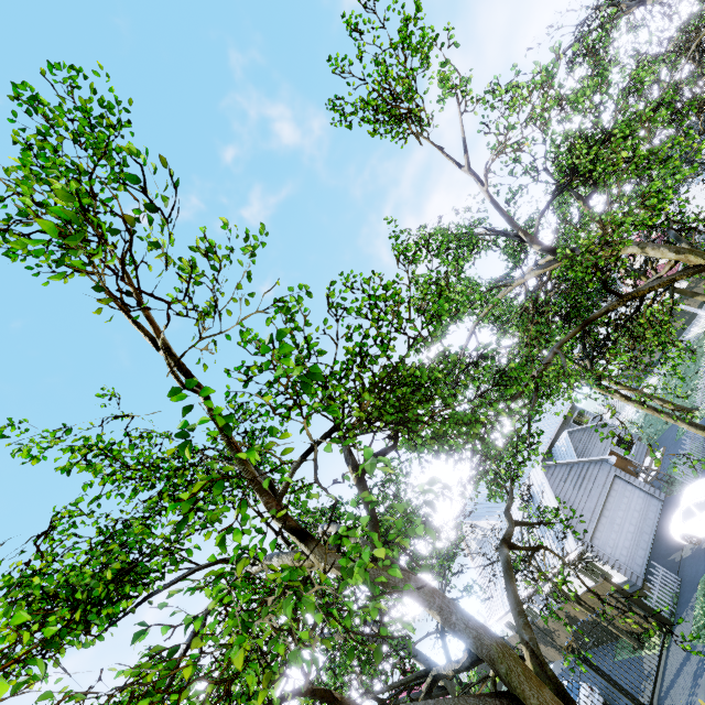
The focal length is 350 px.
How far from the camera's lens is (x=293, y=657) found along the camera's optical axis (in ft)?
7.65

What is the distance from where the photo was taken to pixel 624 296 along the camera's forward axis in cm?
1071

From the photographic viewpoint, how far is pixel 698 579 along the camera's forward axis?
14.3 m

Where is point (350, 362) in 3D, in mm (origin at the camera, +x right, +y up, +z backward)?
(-30, -193, -6492)

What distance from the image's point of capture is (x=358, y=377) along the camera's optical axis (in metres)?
6.85

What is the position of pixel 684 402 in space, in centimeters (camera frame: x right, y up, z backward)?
(2510, -379, -2664)

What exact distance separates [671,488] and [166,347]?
27.8m

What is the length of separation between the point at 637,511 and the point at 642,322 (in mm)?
13479

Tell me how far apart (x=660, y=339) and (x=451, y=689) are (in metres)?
13.8

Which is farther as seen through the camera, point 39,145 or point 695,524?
point 695,524

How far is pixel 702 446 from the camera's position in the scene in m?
20.1

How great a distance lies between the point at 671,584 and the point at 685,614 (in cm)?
188

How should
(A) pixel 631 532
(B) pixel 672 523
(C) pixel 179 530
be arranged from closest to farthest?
(C) pixel 179 530, (B) pixel 672 523, (A) pixel 631 532

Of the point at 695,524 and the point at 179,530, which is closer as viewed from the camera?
the point at 179,530

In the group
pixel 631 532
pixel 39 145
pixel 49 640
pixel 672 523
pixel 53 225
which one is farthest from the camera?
pixel 631 532

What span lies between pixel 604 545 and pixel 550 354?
14.2m

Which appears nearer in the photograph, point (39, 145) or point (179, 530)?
point (179, 530)

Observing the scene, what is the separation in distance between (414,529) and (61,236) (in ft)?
23.1

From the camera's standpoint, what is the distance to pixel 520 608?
5.81m

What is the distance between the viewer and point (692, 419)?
23906 millimetres

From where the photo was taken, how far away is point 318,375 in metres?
2.51

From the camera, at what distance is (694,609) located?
44.5 ft

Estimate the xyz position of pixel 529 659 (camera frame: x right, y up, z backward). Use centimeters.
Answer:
(257, -445, -512)
